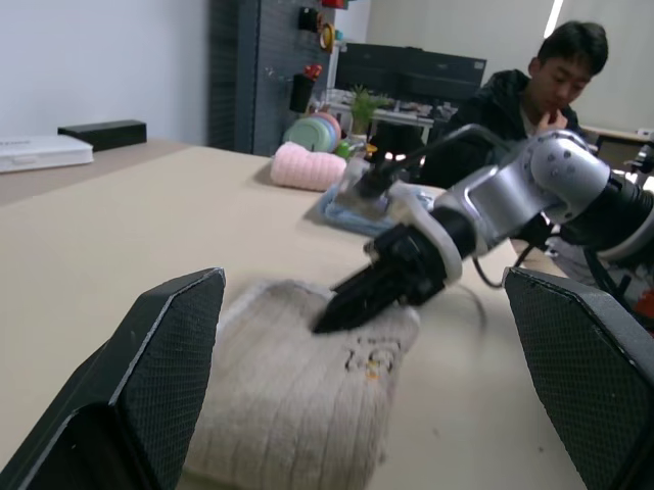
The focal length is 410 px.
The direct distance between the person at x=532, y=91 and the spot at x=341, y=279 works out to one thousand one hundred seven millimetres.
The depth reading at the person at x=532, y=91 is one thousand one hundred seventy-two millimetres.
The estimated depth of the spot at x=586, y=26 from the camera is one thousand sixty-eight millimetres.
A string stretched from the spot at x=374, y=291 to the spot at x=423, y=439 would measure one hundred millimetres.
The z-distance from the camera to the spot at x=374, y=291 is two hundred eighty-one millimetres.
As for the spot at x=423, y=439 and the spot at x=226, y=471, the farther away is the spot at x=423, y=439.
